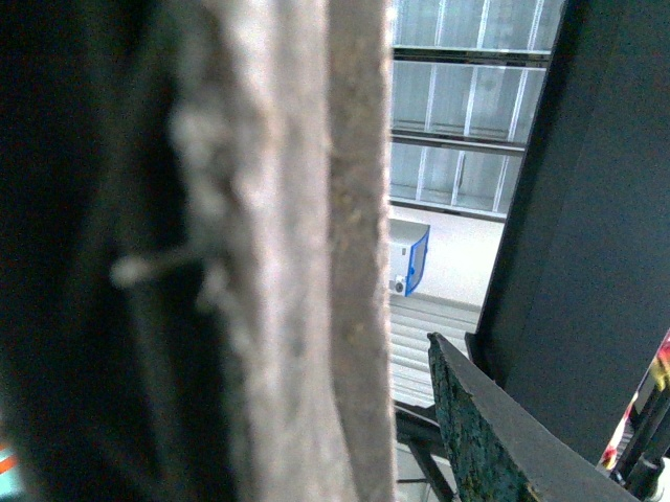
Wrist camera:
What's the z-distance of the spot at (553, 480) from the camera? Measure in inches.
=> 2.3 in.
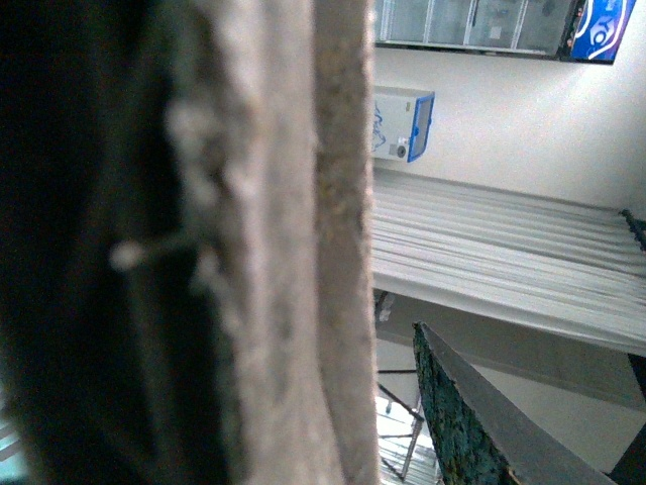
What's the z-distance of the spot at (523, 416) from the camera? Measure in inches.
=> 2.7 in.
